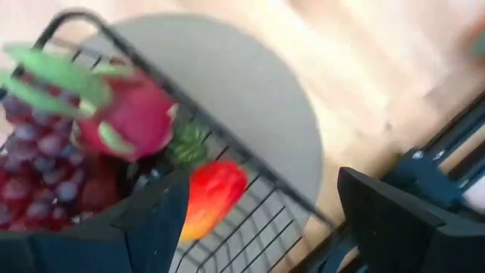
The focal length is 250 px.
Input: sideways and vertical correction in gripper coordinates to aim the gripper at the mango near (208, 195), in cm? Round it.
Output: 5 cm to the left and 10 cm down.
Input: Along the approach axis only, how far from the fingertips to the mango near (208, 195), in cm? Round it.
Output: 13 cm.
